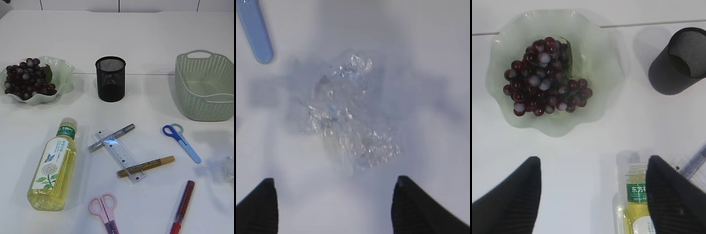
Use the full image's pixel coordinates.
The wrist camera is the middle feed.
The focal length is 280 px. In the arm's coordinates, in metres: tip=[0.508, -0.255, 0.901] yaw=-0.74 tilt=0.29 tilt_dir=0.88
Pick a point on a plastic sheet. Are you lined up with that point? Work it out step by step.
Plastic sheet: pixel (344, 120)
Where the gripper would land: (333, 137)
Offset right in the image ≈ 0.010 m
Offset up in the image ≈ 0.014 m
Image right, in the arm's axes = (cos(yaw), sin(yaw)) = (cos(-0.74), sin(-0.74)) = (0.738, -0.674)
Image up, in the arm's axes = (-sin(yaw), cos(yaw)) = (0.674, 0.738)
Move = offset right × image right + offset up × image up = 0.010 × (0.738, -0.674) + 0.014 × (0.674, 0.738) = (0.017, 0.004) m
New position = tip + move = (0.508, -0.255) + (0.017, 0.004) = (0.525, -0.251) m
Length of the move = √(0.017² + 0.004²) = 0.017 m
Lined up (within 0.02 m)? 0.017 < 0.02, so yes
